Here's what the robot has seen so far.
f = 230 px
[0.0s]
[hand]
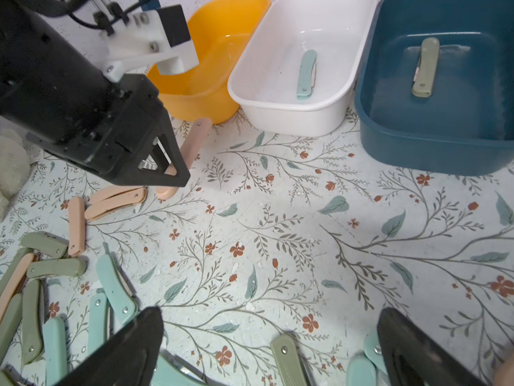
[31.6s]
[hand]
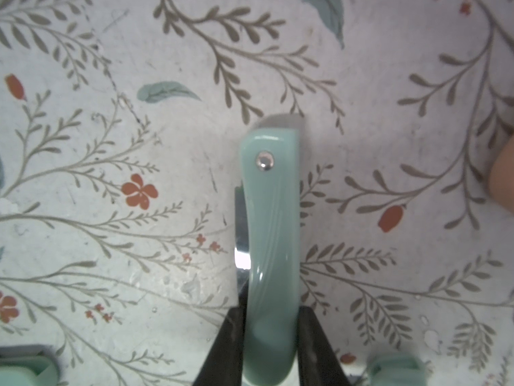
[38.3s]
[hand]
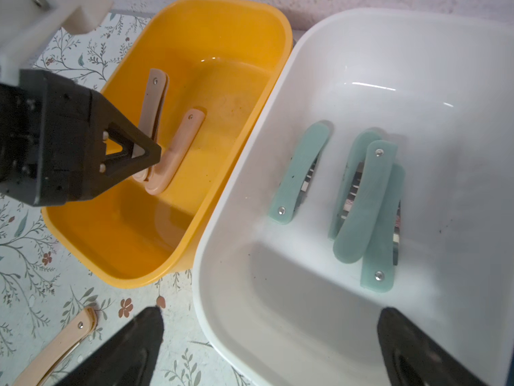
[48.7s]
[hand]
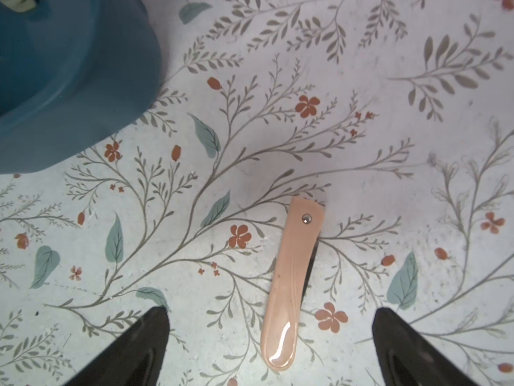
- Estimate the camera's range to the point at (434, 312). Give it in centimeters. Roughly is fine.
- approximately 13 cm
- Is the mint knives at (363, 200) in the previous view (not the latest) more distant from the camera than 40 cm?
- no
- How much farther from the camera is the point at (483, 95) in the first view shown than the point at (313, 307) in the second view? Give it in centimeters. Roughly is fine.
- 16 cm
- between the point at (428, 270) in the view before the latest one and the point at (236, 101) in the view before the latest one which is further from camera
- the point at (236, 101) in the view before the latest one
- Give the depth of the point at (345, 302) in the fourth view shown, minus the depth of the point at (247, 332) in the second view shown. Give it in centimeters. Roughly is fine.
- 5 cm
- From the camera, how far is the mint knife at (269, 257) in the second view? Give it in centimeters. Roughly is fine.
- approximately 9 cm
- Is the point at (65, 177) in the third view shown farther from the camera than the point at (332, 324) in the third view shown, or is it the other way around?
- the point at (332, 324) in the third view shown
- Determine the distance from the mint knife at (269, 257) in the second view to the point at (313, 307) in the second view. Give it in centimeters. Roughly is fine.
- approximately 3 cm
